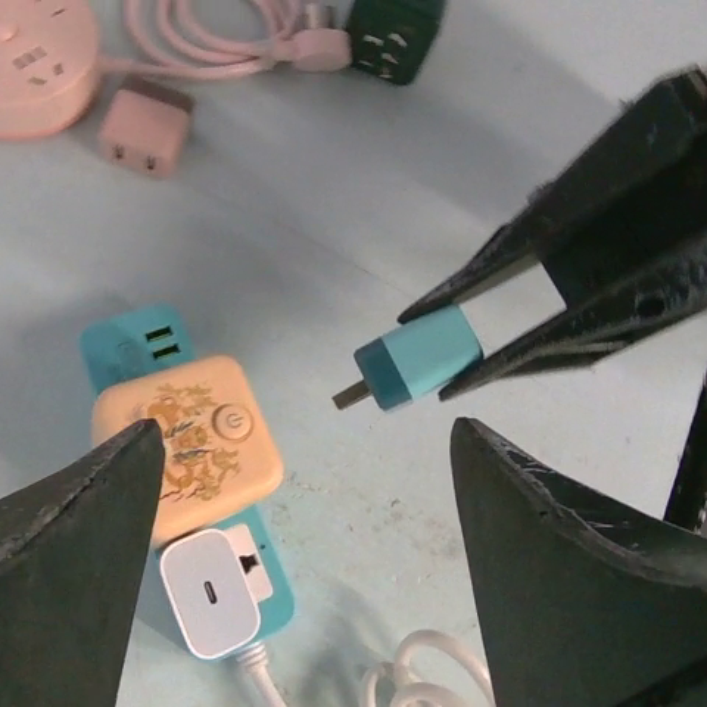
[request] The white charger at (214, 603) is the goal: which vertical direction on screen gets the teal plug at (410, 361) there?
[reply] down
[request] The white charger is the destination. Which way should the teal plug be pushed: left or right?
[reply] left
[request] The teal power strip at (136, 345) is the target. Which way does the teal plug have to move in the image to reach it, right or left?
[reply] left
